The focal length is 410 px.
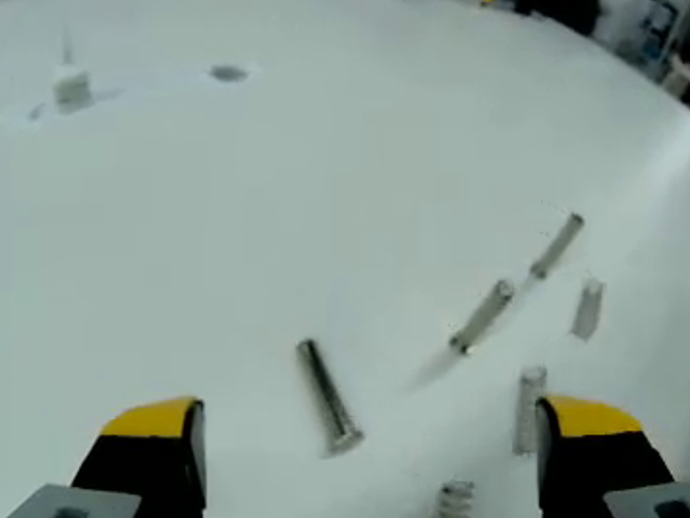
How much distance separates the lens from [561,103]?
0.584 m

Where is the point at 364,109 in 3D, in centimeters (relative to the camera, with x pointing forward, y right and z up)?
(40.4, 1.9, 15.4)

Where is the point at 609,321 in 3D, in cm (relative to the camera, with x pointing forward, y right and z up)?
(27.5, 20.8, -5.6)

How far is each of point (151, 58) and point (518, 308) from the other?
1.475 feet

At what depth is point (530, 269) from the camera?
0.295m

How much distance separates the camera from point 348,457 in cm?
18.3

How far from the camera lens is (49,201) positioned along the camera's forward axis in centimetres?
23.6

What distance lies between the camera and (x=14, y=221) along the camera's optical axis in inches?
8.52

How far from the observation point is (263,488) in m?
0.165

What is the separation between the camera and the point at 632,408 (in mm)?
223

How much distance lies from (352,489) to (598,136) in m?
0.605

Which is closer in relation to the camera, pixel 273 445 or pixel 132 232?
pixel 273 445

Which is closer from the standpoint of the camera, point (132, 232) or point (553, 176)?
point (132, 232)

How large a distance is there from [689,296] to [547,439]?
0.380 meters

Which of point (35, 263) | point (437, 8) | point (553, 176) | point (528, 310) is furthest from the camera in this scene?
point (437, 8)

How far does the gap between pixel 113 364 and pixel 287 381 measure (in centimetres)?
9.2

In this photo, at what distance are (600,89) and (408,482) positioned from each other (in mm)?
927

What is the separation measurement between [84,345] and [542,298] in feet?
0.982

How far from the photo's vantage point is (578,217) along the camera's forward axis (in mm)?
253

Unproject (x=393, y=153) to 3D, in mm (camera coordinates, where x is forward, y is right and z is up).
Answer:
(358, 43, 94)

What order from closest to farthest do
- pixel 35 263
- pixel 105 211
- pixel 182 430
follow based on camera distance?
pixel 182 430 < pixel 35 263 < pixel 105 211

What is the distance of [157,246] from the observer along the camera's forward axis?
9.38 inches

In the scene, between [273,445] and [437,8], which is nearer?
[273,445]
